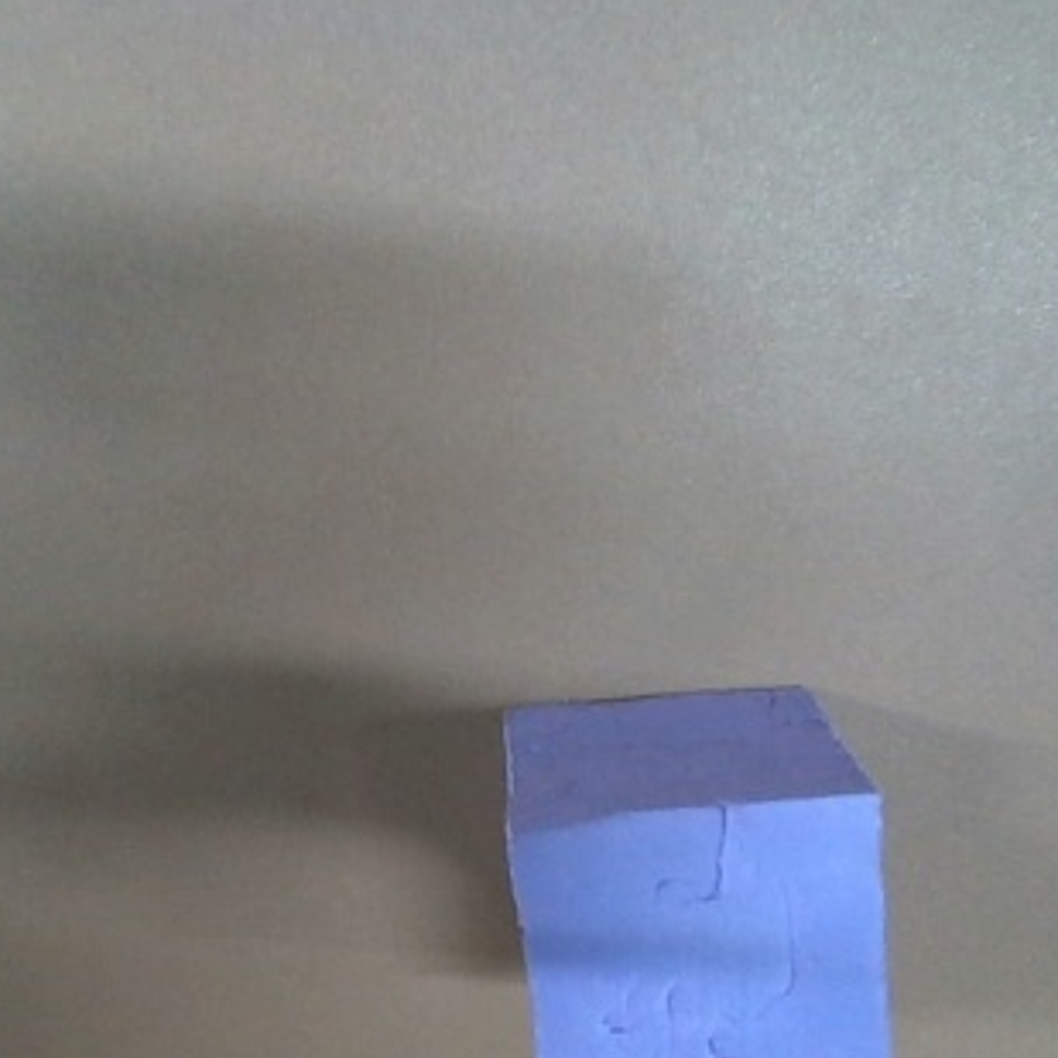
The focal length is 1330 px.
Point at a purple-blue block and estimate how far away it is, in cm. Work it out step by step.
Pixel: (693, 833)
Edges: (522, 922), (880, 894)
Apparent span = sqrt((880 - 522)**2 + (922 - 894)**2) = 359 px
Physical span ~ 5.9 cm
Distance = focal length * physical span / apparent span = 1330 * 5.9 / 359 = 21.9 cm
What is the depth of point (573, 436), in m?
0.255
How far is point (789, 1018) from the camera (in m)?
0.225
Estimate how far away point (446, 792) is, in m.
0.276
